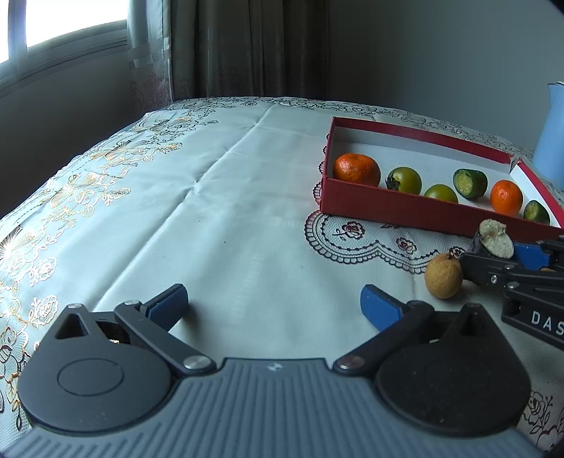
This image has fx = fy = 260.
How far do you reckon the surface at (329, 80) is from the surface at (211, 118) (m)? Tell me briefly.
Approximately 0.975 m.
Which one's nearer, the surface at (329, 80) or the surface at (164, 296)? Tell me briefly.
That's the surface at (164, 296).
If I'm looking through this camera, how far away is the surface at (414, 51) (m)? Tell me briefly.
That's 0.843 m.
